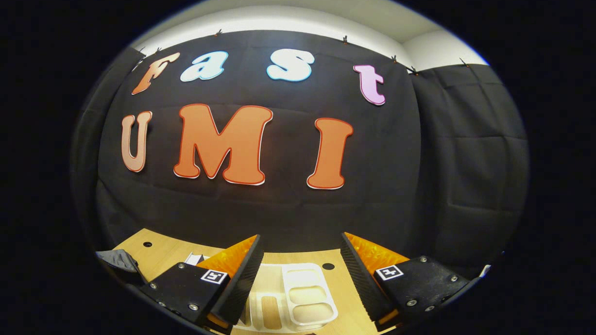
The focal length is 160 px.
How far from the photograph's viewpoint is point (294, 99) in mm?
555

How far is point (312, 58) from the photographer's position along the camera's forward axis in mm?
561

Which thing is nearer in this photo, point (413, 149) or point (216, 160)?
point (216, 160)

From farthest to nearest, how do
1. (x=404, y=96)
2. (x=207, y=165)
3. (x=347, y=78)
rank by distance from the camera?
(x=404, y=96) → (x=347, y=78) → (x=207, y=165)

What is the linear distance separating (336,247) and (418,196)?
651mm

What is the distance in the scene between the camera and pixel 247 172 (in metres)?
0.541

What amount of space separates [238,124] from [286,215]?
440 millimetres

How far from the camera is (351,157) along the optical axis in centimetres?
63.6

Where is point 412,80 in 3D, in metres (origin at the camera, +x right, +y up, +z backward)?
(0.830, 0.727, -0.727)

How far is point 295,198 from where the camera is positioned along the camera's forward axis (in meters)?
0.602

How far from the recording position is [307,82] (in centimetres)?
56.3

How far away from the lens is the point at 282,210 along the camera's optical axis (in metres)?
0.600

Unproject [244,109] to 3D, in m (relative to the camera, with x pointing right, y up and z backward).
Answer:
(-0.193, 0.240, -0.508)

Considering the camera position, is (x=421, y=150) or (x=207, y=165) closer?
(x=207, y=165)

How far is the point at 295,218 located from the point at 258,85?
2.070 feet

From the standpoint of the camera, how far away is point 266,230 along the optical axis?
1.986 ft

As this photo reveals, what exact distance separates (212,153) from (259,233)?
0.419 meters

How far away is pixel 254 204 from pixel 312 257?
39.2 cm

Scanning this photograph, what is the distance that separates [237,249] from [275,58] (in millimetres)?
757

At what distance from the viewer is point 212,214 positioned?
550mm

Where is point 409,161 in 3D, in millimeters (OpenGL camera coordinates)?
(641, 42, -734)

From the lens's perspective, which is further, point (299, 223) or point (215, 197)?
point (299, 223)

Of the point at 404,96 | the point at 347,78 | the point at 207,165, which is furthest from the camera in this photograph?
the point at 404,96
